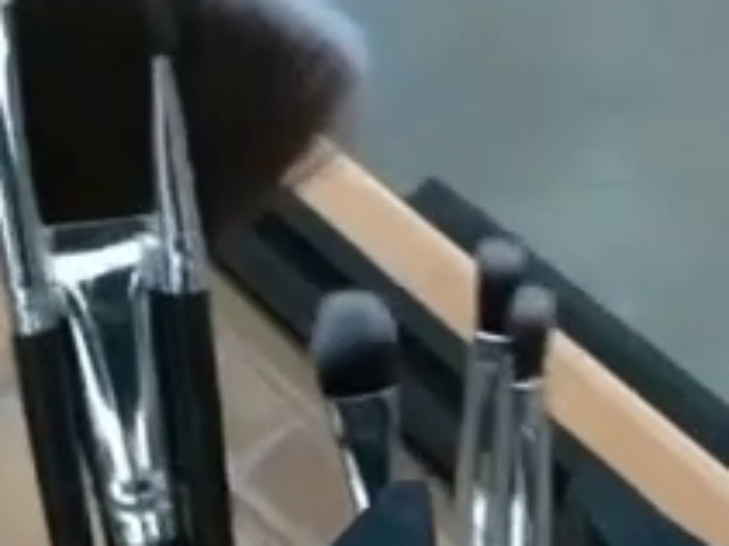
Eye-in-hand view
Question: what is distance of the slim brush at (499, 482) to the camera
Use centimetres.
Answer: 11.4 centimetres.

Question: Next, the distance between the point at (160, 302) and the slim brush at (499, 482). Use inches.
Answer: 2.1 inches.

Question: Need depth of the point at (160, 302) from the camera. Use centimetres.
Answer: 14.6 centimetres.

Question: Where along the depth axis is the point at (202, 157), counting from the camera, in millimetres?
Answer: 144 millimetres.

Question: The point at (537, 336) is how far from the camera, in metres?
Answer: 0.110 metres.

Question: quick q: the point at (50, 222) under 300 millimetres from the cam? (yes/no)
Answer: Yes.

